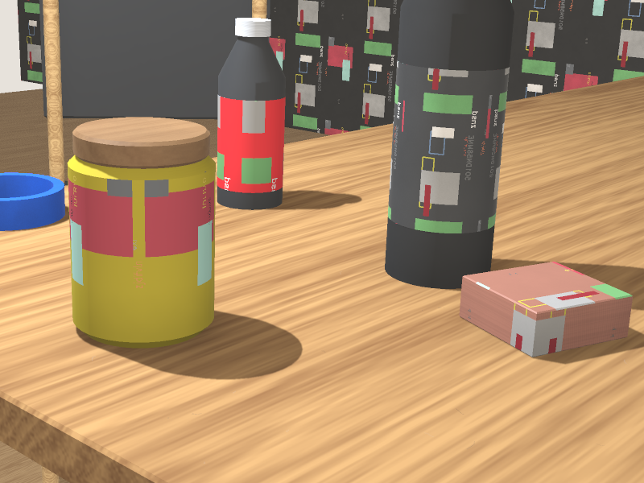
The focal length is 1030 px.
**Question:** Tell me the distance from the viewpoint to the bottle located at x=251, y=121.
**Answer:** That's 0.863 metres.

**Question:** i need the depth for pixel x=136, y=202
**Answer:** About 0.562 metres from the camera.

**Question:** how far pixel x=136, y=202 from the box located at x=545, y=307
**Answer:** That's roughly 0.242 metres.

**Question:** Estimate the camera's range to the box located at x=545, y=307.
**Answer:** Maybe 0.602 metres.

